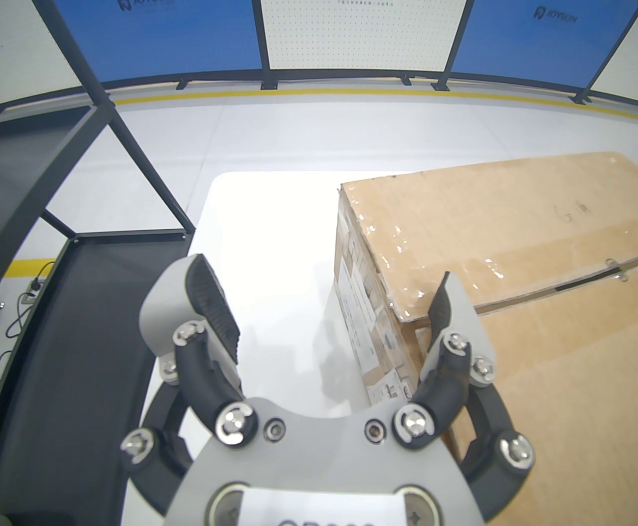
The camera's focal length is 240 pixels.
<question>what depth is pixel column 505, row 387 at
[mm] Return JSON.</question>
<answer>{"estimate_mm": 106}</answer>
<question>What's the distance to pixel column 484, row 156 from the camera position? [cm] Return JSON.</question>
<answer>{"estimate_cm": 150.3}</answer>
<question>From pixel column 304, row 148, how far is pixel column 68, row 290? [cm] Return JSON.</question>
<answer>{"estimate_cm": 135.1}</answer>
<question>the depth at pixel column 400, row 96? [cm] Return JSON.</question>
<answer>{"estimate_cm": 186.6}</answer>
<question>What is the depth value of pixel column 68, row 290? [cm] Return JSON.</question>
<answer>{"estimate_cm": 56.9}</answer>
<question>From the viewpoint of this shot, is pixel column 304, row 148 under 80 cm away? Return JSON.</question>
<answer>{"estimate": false}</answer>
